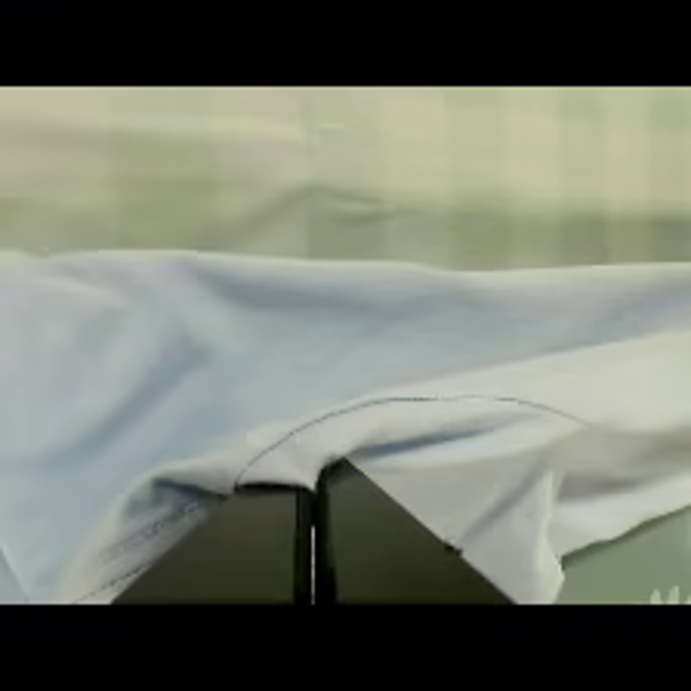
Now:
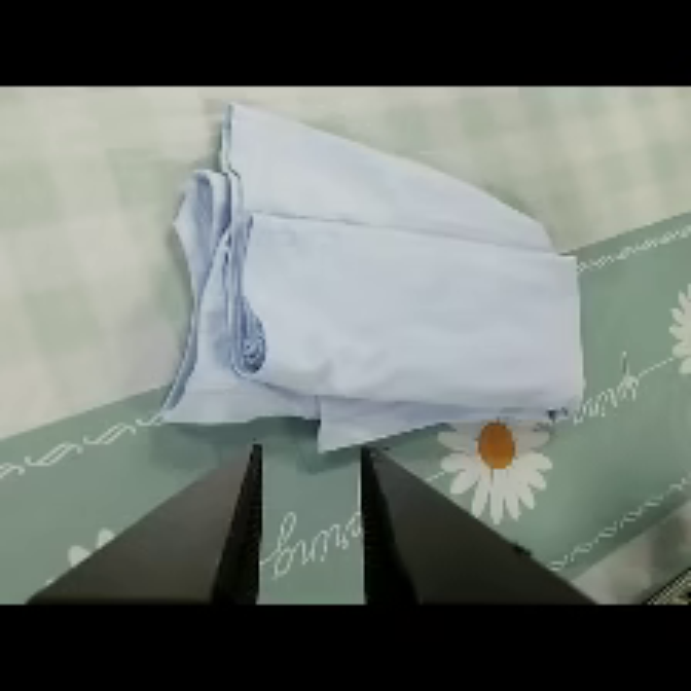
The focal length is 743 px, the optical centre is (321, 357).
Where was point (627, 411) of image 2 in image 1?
out of view
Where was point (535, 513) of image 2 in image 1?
out of view
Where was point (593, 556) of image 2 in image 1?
out of view
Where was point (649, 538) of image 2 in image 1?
out of view
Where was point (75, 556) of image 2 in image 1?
out of view
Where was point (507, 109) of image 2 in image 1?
out of view
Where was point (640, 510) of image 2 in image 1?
out of view
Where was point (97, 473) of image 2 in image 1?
out of view
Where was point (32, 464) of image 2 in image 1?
out of view
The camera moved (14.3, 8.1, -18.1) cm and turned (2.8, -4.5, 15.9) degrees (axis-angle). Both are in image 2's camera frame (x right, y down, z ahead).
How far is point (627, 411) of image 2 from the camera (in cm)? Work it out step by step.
In image 1: out of view, so can't triangulate
Depth by eye ≈ 68.5 cm
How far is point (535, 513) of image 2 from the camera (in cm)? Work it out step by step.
In image 1: out of view, so can't triangulate
Depth by eye ≈ 61.2 cm
